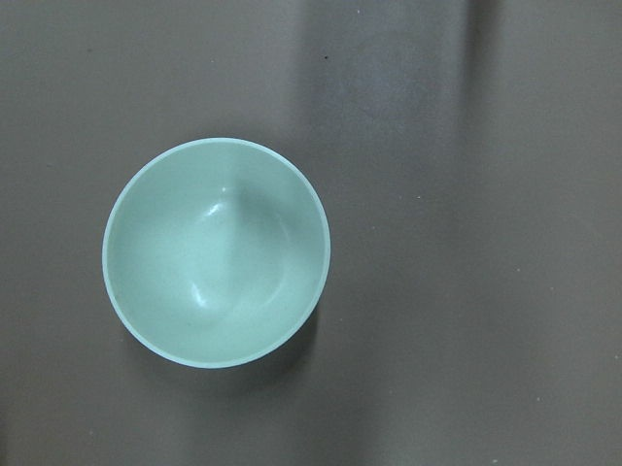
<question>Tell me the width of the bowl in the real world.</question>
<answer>5.2 inches</answer>
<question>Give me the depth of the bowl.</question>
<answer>12.3 inches</answer>
